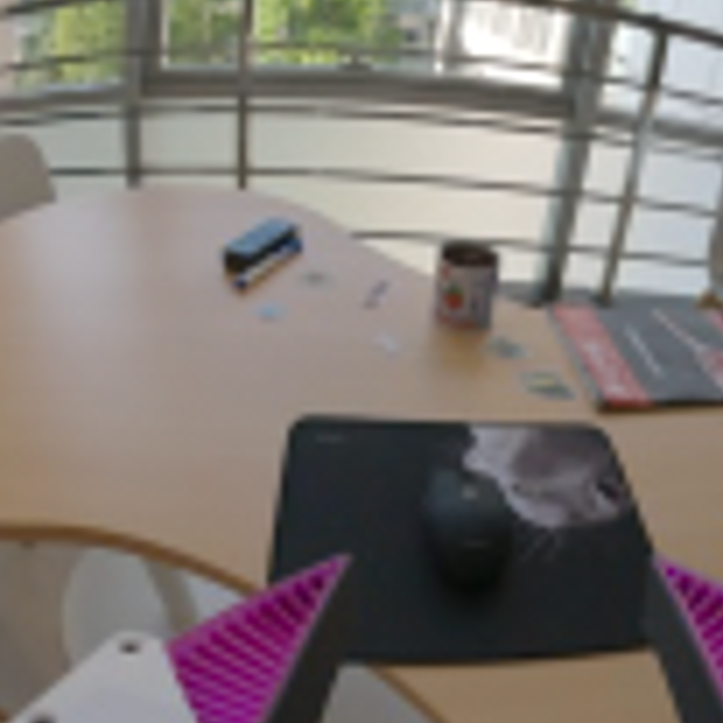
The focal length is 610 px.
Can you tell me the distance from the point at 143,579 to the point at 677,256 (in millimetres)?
1980

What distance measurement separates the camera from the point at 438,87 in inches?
72.41

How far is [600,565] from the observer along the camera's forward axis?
1.408 feet

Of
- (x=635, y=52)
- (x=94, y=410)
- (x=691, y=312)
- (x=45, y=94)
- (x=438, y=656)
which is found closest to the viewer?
(x=438, y=656)

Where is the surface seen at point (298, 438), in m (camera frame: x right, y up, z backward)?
(-0.058, -0.068, -0.548)

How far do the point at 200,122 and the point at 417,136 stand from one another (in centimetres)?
74.1

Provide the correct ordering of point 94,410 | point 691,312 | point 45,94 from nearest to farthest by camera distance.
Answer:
point 94,410
point 691,312
point 45,94

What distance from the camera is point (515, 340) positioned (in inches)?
27.37

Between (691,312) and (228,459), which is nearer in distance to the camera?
(228,459)

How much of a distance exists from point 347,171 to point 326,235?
1099 mm

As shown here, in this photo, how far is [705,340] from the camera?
698 millimetres

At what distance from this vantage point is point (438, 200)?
2020mm

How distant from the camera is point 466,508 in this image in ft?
1.419

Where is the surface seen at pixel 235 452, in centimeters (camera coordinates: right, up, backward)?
(-11.5, -8.0, -53.6)

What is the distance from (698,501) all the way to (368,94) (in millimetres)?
1717

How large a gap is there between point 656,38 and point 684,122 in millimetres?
372

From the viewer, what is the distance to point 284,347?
2.203 feet

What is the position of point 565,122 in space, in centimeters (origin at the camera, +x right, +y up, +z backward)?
(65.2, 80.2, -186.1)

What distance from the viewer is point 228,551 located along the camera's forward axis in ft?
1.467

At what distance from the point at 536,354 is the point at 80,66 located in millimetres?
1992

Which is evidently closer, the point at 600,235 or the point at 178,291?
the point at 178,291

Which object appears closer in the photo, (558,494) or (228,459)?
(558,494)

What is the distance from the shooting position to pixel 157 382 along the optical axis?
0.614m
